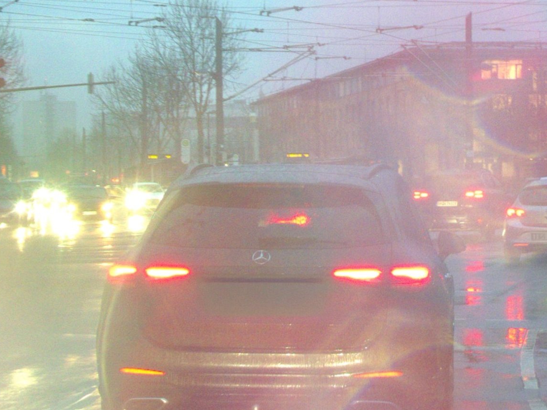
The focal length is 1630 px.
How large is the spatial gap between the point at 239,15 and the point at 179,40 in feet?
0.99

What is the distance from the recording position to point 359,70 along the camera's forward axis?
7.67 meters

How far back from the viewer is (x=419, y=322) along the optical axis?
7.60 metres

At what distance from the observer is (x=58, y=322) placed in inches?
304

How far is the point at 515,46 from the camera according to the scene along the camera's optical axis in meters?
7.57

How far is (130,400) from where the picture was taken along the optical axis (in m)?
7.72

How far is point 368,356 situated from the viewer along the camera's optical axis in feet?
25.0

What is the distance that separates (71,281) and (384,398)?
1.57m

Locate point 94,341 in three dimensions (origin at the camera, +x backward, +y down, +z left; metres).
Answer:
(-7.87, 0.65, 0.86)

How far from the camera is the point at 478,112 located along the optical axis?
7659mm

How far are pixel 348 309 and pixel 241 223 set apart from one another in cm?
65

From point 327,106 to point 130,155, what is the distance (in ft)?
3.16

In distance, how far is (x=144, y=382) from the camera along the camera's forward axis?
7742mm

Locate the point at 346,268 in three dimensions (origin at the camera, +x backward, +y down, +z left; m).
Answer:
(-7.69, 0.30, -0.35)

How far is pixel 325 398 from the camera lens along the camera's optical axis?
757 cm

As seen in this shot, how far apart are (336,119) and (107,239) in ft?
3.97

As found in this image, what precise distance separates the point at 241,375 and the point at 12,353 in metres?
1.12

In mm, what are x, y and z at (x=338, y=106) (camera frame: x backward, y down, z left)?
(-7801, -468, -312)
